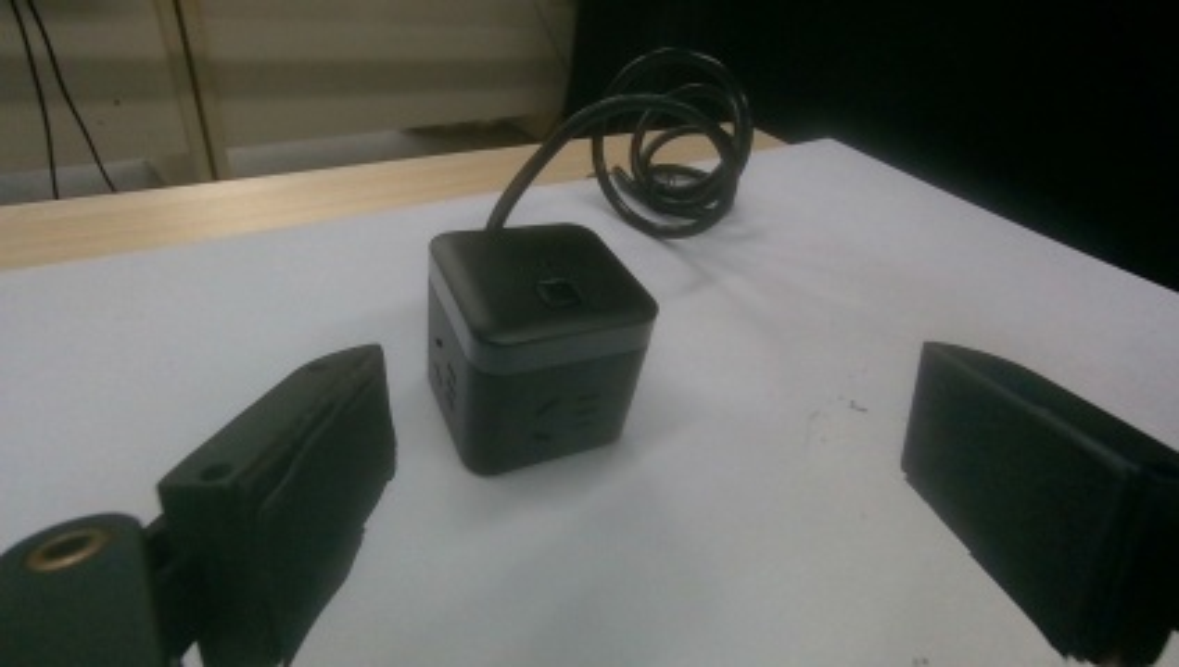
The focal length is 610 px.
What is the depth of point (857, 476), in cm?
22.4
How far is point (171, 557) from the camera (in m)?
0.059
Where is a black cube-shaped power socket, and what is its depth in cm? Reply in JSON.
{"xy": [540, 340], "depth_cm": 16.6}
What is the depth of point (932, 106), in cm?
74.8
